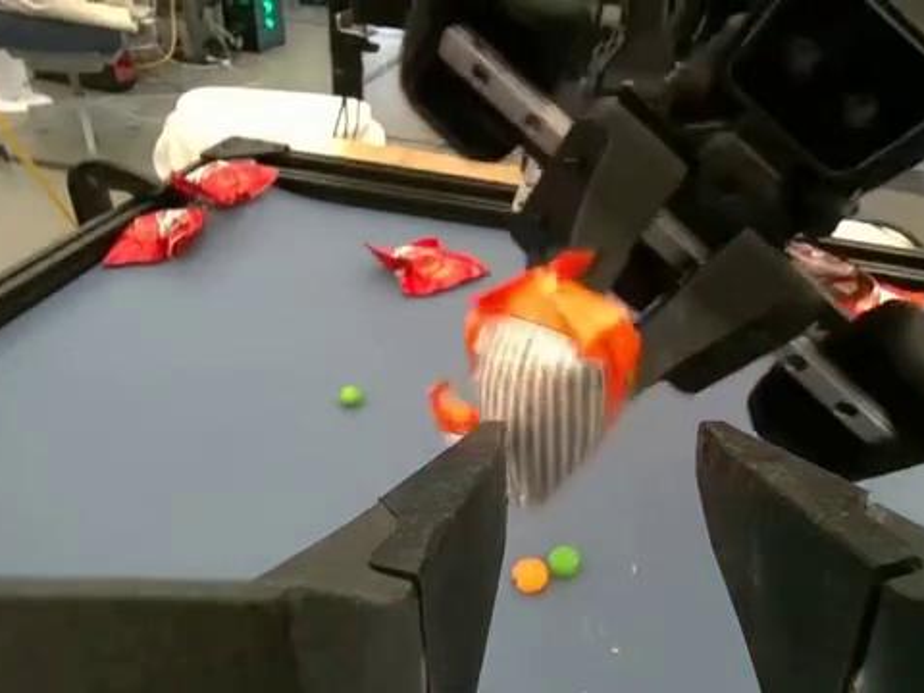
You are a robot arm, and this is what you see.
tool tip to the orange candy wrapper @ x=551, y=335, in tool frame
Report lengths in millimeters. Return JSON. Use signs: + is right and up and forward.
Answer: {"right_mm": -9, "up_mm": 14, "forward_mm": 26}
